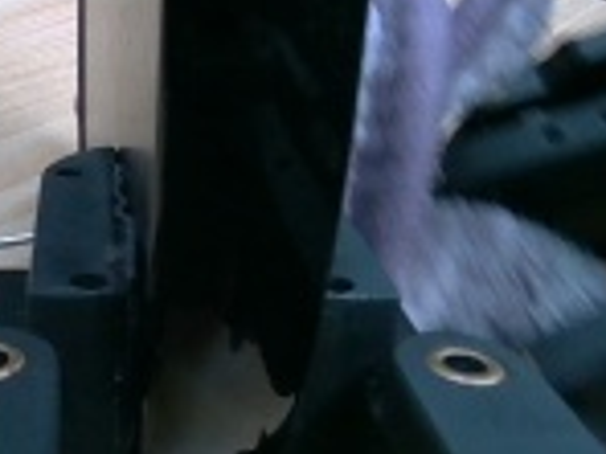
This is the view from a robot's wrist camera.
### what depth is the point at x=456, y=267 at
Roughly 16.2 centimeters

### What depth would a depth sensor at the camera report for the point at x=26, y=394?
Roughly 6.8 centimeters

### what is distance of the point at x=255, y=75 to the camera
Roughly 6.3 centimeters

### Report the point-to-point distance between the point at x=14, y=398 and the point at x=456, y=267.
Roughly 10.6 centimeters

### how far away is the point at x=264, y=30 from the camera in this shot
Roughly 6.1 centimeters

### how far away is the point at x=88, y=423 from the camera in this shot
Roughly 8.1 centimeters

